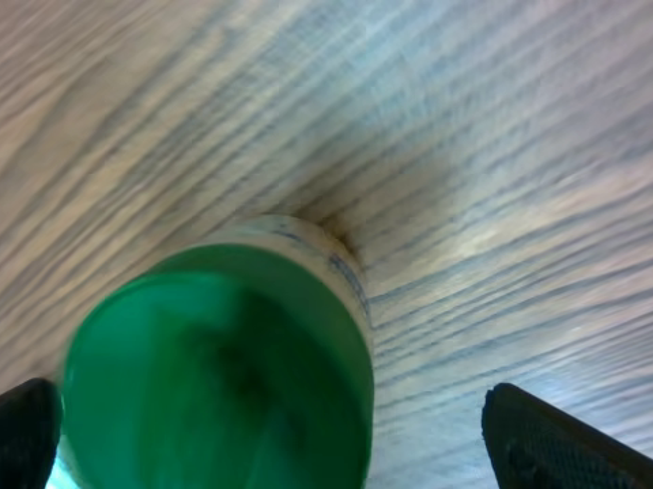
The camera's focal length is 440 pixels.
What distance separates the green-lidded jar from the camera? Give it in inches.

~3.4 inches

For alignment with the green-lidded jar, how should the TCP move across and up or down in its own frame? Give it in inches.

Left 0.4 inches and up 0.3 inches

